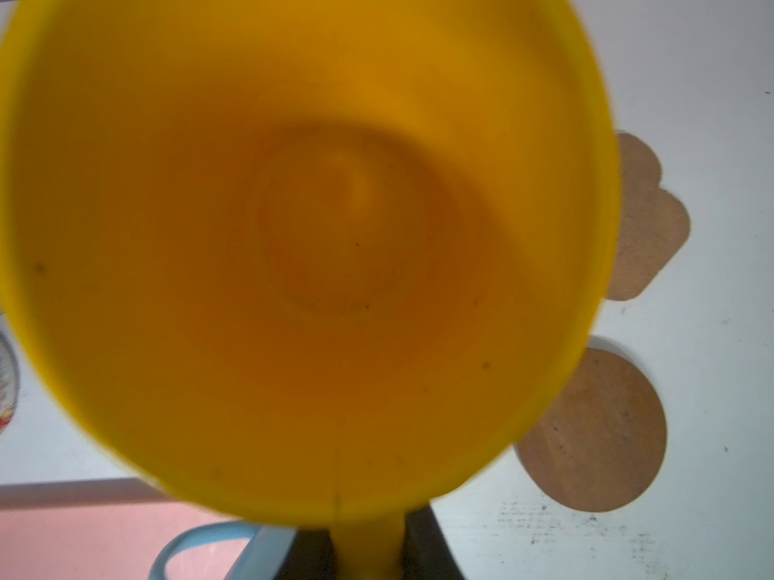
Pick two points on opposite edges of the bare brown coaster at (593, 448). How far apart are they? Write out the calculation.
Real span: about 10.6 cm
Edges: (555, 500), (646, 379)
Span in pixels = sqrt((646 - 555)^2 + (500 - 379)^2) = 151 px
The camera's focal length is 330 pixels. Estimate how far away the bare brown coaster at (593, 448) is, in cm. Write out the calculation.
Distance from the camera = focal length * real span / span in pixels = 330 * 10.6 / 151 = 23.2 cm
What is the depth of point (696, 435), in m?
0.246
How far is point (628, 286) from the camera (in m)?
0.248
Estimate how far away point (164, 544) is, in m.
0.251
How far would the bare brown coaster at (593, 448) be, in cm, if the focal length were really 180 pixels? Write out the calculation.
Distance from the camera = focal length * real span / span in pixels = 180 * 10.6 / 151 = 12.6 cm
